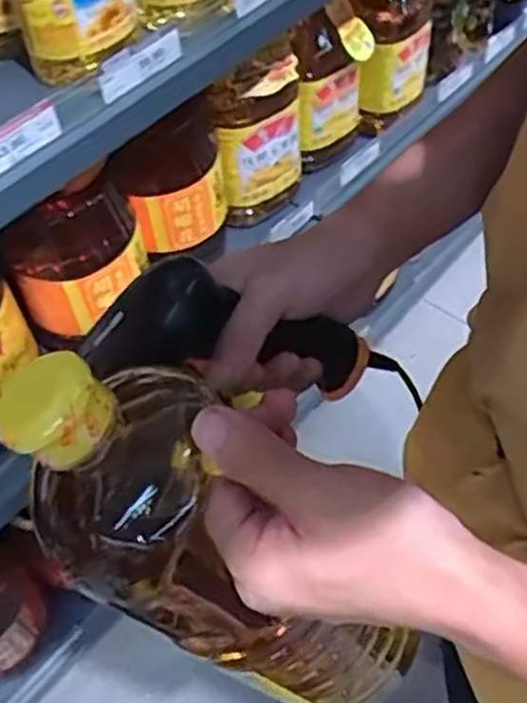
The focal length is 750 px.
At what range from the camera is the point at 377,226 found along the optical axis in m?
0.419

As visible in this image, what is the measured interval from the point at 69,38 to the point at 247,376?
41.7cm

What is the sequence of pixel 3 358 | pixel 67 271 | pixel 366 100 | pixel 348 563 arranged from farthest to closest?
pixel 366 100 → pixel 67 271 → pixel 3 358 → pixel 348 563

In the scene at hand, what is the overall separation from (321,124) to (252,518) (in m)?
0.897

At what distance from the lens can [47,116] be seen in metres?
0.636

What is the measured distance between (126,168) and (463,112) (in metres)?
0.492

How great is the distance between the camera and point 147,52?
0.686m

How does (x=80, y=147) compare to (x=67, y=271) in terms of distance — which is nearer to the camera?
(x=80, y=147)

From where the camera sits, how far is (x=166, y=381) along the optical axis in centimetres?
35.3

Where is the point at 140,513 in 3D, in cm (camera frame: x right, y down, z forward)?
(-5.1, 6.7, 31.9)

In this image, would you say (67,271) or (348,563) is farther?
(67,271)

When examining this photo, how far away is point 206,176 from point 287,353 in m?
0.545

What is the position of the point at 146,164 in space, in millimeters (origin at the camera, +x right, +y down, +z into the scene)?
(-137, -220, 868)

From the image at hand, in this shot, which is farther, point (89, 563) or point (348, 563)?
point (89, 563)

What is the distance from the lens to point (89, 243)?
91.7 centimetres

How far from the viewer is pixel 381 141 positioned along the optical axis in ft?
3.820

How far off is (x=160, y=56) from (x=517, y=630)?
594 mm

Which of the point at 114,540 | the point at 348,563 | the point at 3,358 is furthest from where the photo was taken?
the point at 3,358

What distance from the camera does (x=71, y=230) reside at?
87.8cm

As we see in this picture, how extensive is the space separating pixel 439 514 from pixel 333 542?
43 millimetres

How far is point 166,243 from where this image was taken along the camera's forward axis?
3.134ft

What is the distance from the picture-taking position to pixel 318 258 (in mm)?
407

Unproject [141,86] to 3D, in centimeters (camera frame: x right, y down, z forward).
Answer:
(-11.6, -25.1, 69.2)
